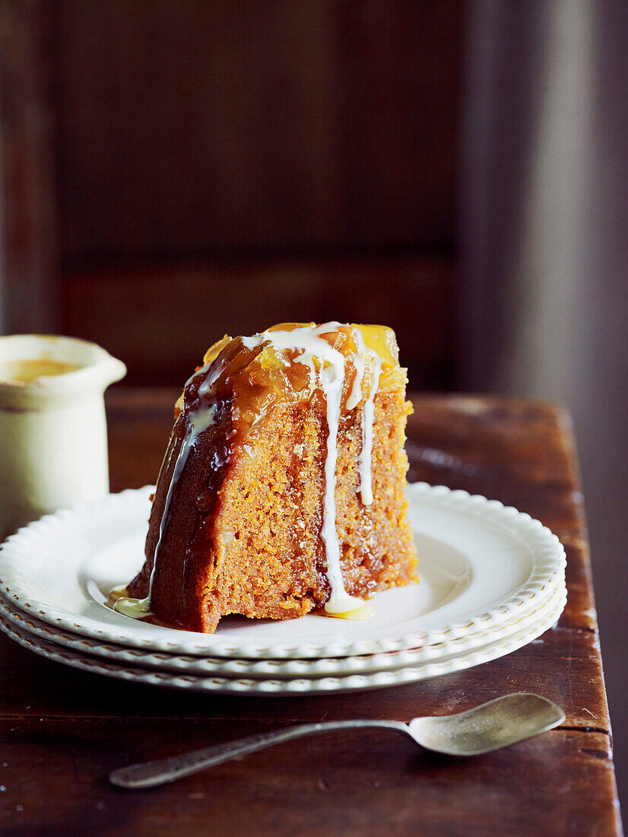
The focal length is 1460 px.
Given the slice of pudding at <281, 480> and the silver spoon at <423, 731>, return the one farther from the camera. The slice of pudding.
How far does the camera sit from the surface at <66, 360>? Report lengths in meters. 0.632 m.
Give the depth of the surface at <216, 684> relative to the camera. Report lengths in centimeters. 44.4 cm.
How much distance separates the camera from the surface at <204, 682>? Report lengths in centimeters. 44.5 cm.
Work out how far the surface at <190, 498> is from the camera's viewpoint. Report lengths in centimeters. 51.5 cm.
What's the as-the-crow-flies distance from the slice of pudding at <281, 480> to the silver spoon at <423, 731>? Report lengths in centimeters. 11.9 cm.
